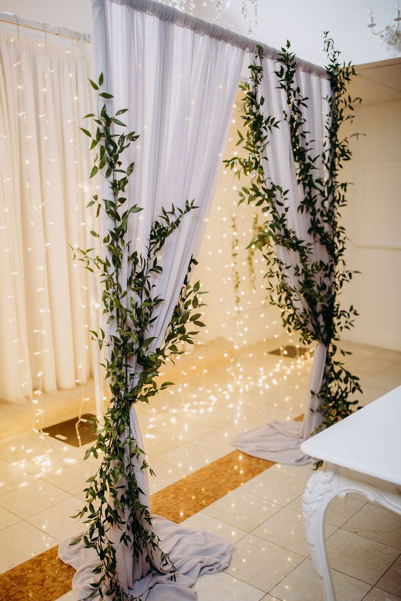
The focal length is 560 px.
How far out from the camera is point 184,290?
2521 mm

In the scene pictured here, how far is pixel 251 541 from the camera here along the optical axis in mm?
2670

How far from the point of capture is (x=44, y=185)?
4000mm

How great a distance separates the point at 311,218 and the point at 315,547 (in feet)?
6.50

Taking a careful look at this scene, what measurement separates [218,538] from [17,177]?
2.67 metres

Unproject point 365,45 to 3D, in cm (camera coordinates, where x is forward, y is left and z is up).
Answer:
(382, -113, 175)

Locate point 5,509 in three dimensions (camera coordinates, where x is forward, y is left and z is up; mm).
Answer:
(2977, 1039, -1115)

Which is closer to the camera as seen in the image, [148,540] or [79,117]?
[148,540]

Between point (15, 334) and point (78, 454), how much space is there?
974 millimetres

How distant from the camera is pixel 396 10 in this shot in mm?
3666

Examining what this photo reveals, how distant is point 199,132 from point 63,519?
204 cm

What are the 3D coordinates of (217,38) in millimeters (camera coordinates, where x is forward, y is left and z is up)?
(2529, -75, 1187)

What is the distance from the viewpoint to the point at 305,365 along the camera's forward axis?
5.37 meters

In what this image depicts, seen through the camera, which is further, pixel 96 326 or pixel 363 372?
pixel 363 372

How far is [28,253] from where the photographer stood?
13.3ft

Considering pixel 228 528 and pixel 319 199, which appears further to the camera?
pixel 319 199

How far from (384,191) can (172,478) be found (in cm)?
383

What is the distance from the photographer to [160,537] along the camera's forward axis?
2654 mm

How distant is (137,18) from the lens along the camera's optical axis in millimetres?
2203

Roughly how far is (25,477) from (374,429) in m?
2.18

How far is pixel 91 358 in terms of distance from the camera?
14.6ft

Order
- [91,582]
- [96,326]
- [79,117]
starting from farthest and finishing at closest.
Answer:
[79,117] > [96,326] > [91,582]

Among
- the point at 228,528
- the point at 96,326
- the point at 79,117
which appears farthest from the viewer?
the point at 79,117
